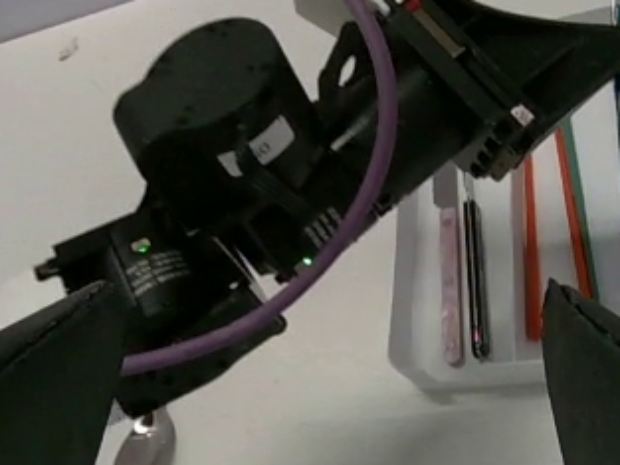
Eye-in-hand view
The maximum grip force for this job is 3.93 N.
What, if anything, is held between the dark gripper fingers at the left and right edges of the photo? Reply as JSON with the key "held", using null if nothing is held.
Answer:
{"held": null}
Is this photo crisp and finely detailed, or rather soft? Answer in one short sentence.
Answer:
The photo is rather soft, with little fine detail.
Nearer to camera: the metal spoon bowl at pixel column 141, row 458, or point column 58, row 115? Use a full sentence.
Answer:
Comparing how far the metal spoon bowl at pixel column 141, row 458 and point column 58, row 115 are from the camera, the nearer is the metal spoon bowl at pixel column 141, row 458.
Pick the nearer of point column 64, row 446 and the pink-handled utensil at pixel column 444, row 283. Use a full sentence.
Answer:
Comparing point column 64, row 446 with the pink-handled utensil at pixel column 444, row 283, the nearer to the camera is point column 64, row 446.
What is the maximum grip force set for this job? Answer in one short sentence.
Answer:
The maximum grip force is 3.93 N.
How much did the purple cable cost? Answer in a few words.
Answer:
Can't tell from a photo.
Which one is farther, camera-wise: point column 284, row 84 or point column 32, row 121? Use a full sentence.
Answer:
In terms of distance to the camera, between point column 284, row 84 and point column 32, row 121 the larger belongs to point column 32, row 121.
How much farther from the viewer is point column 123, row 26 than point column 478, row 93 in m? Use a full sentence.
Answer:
Along the optical axis, point column 123, row 26 lies beyond point column 478, row 93 by 0.551 m.
